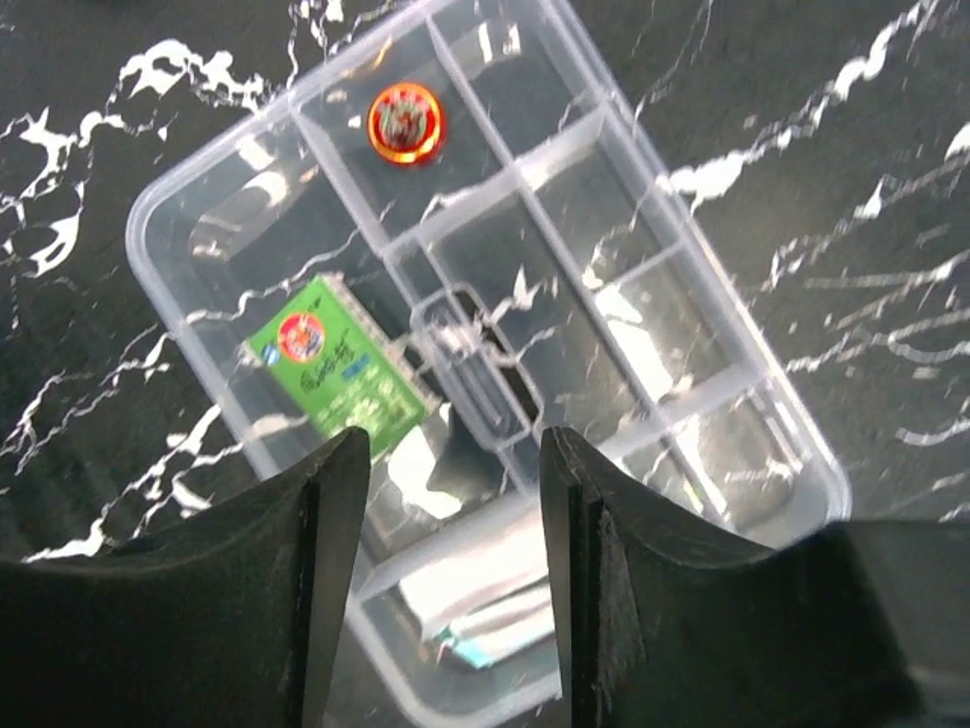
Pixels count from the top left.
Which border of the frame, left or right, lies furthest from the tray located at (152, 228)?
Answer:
Right
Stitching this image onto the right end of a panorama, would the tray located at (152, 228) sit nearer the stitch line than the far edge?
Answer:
Yes
